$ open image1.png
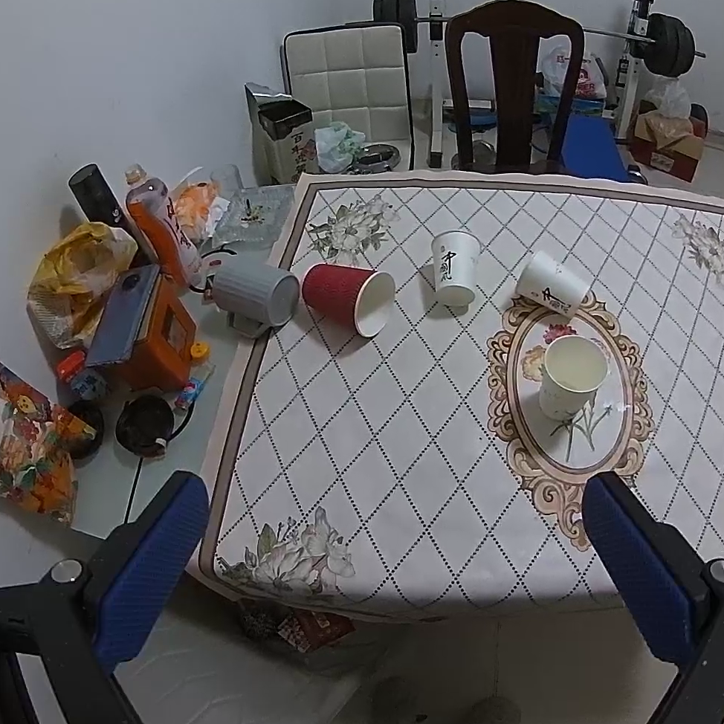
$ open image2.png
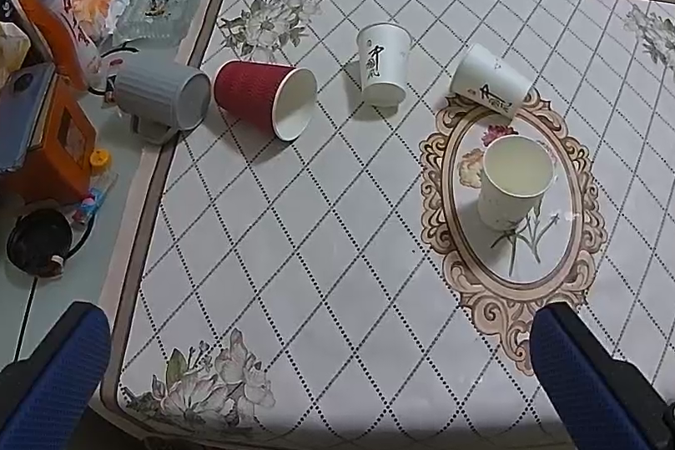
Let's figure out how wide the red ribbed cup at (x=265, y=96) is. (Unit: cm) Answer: 7.6 cm
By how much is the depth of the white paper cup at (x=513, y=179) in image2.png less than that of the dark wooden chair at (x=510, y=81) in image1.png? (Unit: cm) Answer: 70.2 cm
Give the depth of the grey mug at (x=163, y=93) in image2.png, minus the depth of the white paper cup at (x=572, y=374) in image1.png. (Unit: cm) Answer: 12.7 cm
